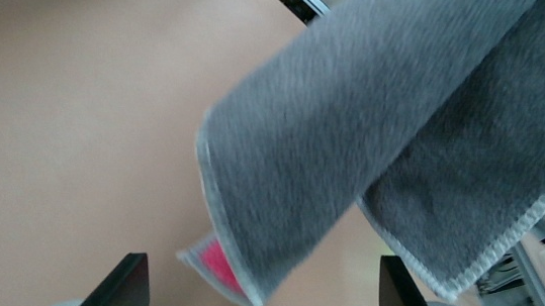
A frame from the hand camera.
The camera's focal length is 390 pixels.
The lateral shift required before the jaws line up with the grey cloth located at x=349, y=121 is 31 mm right.
